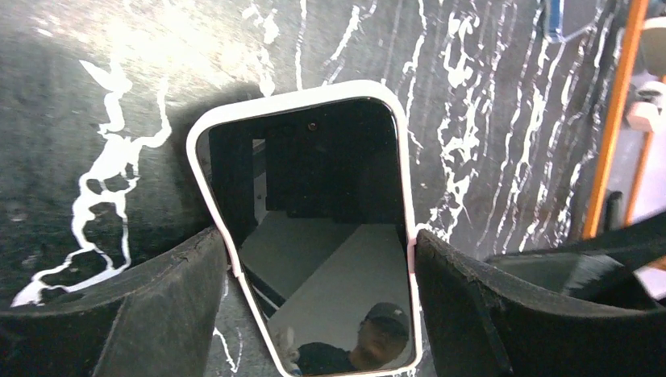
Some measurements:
viewer distance to the spot at pixel (605, 286) = 22.1cm
range to the spot at pixel (181, 324) = 9.9cm
the spot at pixel (447, 125) depth value = 23.0cm
the spot at pixel (514, 18) camera distance = 24.8cm
